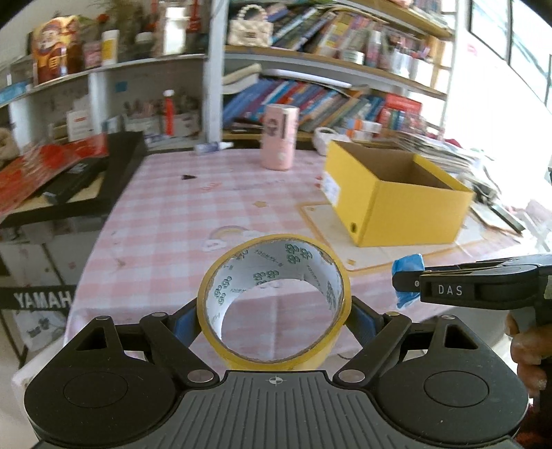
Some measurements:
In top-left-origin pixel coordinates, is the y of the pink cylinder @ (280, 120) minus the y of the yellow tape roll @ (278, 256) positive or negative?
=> Negative
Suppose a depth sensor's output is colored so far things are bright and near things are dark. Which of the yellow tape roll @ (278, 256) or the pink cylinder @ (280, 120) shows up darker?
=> The yellow tape roll
